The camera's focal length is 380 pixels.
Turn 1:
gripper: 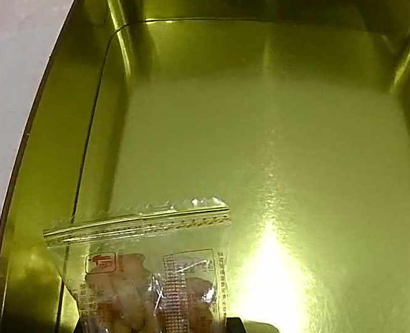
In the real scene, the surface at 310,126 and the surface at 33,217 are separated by 11 centimetres, point to point.
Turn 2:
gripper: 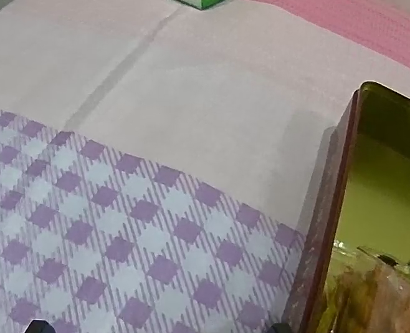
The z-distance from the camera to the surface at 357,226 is 22 centimetres.
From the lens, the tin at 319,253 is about 16 centimetres away.
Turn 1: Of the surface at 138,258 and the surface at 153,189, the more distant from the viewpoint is the surface at 153,189.
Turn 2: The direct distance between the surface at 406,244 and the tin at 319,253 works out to 10 centimetres.
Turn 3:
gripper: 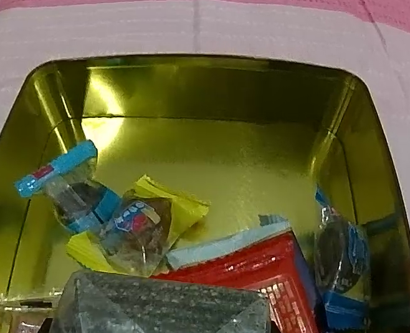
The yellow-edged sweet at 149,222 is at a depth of 16 centimetres.
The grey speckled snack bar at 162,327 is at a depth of 9 centimetres.
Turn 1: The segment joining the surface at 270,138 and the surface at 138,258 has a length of 8 centimetres.
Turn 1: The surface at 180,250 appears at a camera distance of 11 centimetres.
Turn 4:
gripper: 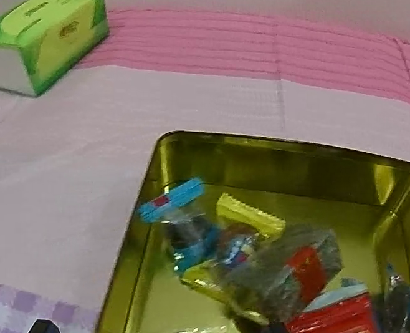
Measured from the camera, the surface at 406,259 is 22 centimetres away.
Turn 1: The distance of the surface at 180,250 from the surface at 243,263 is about 3 centimetres.
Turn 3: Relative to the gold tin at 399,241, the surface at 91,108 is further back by 7 centimetres.
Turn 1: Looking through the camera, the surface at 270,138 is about 15 centimetres away.
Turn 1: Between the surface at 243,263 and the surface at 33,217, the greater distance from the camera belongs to the surface at 243,263.
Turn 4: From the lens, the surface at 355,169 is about 23 centimetres away.
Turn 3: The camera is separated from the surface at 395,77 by 26 centimetres.
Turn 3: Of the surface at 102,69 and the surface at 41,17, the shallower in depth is the surface at 102,69.
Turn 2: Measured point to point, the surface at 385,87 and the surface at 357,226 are 9 centimetres apart.
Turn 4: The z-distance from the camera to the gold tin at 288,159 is 23 centimetres.
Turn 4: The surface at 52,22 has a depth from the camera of 33 centimetres.
